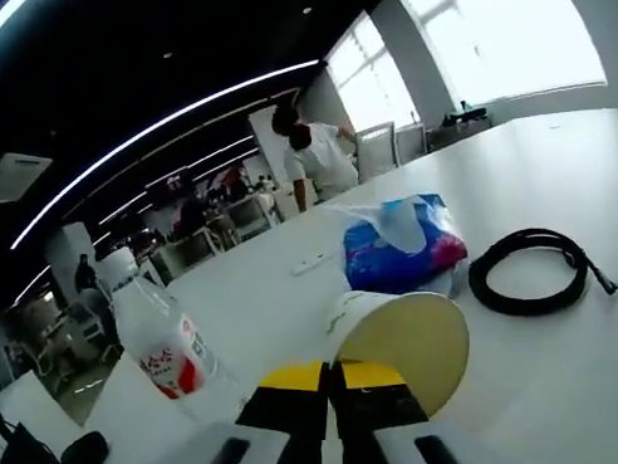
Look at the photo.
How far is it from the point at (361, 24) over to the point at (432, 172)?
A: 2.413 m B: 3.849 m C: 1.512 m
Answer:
B
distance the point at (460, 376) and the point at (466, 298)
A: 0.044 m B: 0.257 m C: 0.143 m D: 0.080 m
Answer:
C
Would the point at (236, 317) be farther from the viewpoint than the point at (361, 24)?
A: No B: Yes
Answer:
A
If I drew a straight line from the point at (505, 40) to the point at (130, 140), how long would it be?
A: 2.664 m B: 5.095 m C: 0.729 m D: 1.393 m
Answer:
B
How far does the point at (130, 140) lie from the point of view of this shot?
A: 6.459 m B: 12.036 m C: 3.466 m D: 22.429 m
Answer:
C
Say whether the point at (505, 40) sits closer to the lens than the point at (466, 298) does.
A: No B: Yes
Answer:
A
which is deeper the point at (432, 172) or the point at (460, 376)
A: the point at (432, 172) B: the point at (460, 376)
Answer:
A
